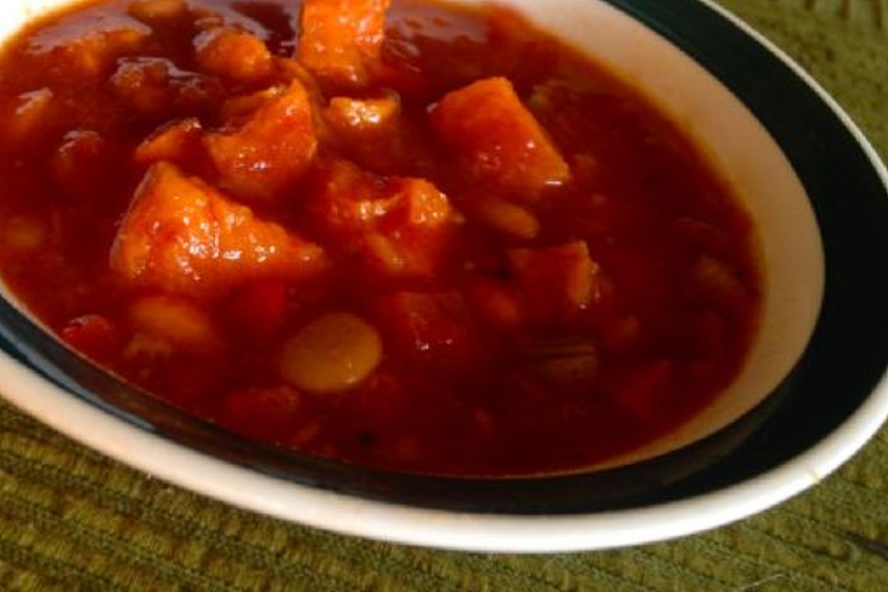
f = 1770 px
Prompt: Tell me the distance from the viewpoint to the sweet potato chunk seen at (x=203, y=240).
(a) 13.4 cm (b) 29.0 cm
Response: (b)

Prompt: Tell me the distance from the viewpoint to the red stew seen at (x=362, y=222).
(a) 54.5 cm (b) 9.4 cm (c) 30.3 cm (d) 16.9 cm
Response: (c)

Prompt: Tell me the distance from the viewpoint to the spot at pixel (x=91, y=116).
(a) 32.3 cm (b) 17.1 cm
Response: (a)

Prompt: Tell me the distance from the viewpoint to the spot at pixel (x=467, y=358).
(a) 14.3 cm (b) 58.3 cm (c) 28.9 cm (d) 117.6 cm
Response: (c)

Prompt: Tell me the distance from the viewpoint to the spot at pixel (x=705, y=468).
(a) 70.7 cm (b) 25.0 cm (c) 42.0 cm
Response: (b)

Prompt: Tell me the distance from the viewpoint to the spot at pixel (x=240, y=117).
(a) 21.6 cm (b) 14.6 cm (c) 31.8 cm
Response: (c)

